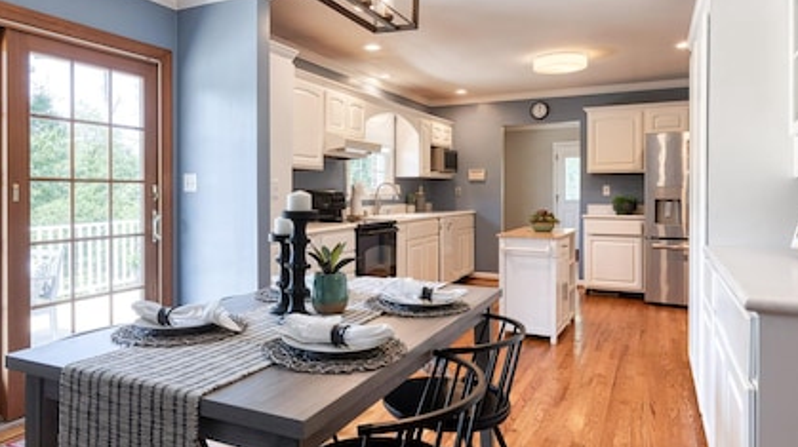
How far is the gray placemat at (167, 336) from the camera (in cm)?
161.5
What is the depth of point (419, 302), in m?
1.969
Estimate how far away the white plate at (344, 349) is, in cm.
144.1
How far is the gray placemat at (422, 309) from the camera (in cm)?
194.2
